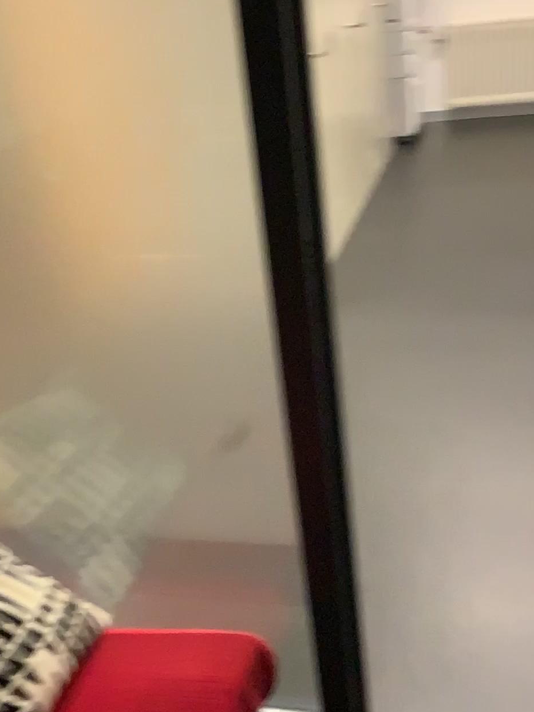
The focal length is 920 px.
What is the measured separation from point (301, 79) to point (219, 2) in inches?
6.1

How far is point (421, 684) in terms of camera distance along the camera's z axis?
194 centimetres

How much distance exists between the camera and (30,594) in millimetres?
1513

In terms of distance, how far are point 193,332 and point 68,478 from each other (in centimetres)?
47

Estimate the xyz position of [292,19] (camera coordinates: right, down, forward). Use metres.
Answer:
(0.03, -0.43, 1.20)

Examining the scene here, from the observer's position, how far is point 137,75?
1326 mm

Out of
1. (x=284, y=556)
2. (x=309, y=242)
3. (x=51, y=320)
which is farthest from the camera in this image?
(x=284, y=556)

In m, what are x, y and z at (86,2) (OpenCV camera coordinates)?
(-0.25, -0.49, 1.30)

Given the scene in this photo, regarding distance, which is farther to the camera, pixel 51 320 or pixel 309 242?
pixel 51 320

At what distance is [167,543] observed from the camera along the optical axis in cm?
184

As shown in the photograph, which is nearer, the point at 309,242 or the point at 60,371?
the point at 309,242

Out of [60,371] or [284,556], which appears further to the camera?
[284,556]

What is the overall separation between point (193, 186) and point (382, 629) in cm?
117

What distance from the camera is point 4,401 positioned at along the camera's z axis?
170 cm

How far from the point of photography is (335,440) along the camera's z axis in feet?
4.83

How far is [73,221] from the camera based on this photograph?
1.46 metres

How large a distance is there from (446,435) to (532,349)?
695mm

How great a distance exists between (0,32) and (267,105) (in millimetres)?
410

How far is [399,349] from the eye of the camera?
11.4 feet

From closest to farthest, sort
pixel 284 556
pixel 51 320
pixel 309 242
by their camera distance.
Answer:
pixel 309 242
pixel 51 320
pixel 284 556

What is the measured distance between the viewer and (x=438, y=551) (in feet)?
7.68

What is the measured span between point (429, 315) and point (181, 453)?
7.44 feet

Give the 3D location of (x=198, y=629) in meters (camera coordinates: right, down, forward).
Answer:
(-0.13, 0.50, 1.67)
